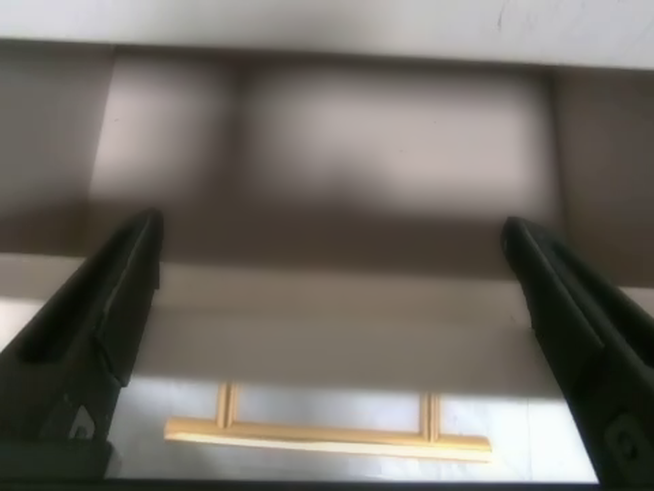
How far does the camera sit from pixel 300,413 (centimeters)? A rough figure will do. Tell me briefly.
It's 61 cm away.
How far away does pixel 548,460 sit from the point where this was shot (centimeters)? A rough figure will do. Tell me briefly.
Depth: 60 cm.
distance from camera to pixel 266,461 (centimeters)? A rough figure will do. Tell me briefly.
Approximately 59 cm.
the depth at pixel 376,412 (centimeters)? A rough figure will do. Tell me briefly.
It's roughly 63 cm from the lens.
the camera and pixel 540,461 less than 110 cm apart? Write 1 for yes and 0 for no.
1
